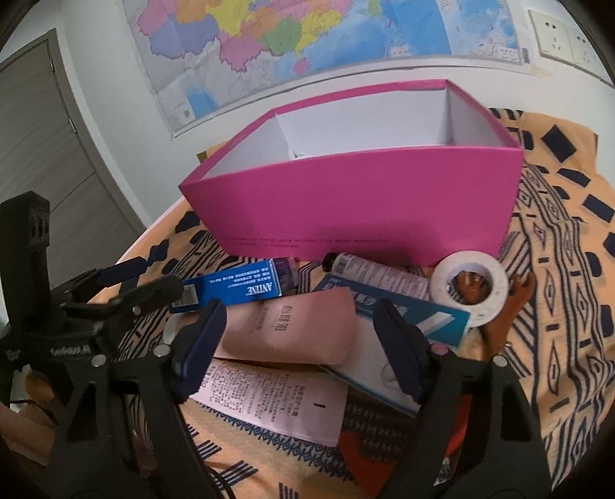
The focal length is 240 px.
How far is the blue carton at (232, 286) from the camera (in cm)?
17.3
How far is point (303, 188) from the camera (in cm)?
16.3
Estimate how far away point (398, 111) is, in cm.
29.1
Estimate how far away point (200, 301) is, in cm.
17.1
